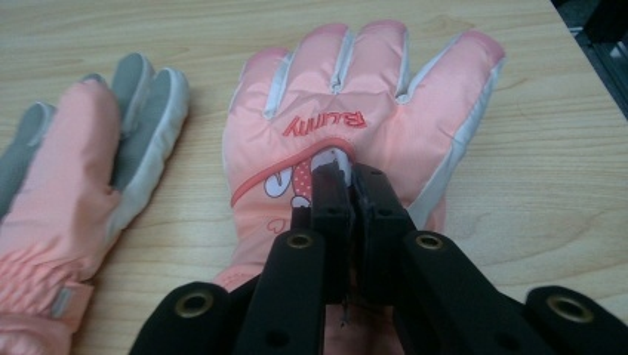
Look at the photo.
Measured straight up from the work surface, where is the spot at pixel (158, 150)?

20 mm

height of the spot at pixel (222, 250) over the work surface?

0 mm

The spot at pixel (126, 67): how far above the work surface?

30 mm

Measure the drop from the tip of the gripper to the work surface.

60 mm

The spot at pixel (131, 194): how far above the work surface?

19 mm

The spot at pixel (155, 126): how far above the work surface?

26 mm

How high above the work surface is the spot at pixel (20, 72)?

0 mm

